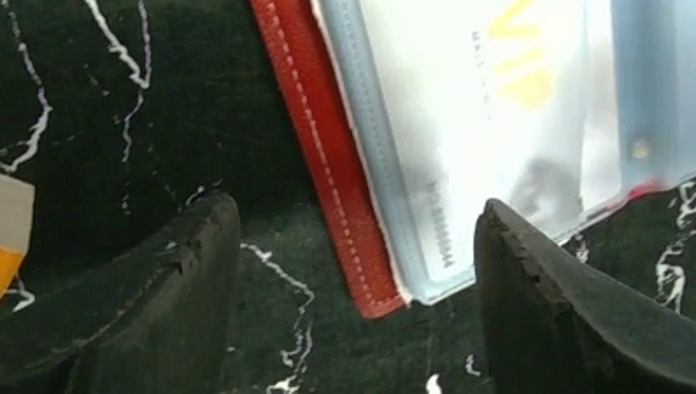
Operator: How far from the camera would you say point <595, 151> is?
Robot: Roughly 17.5 centimeters
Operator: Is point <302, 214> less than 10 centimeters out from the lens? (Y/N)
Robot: N
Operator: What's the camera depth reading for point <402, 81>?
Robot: Roughly 14.7 centimeters
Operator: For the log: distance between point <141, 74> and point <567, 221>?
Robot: Roughly 10.4 centimeters
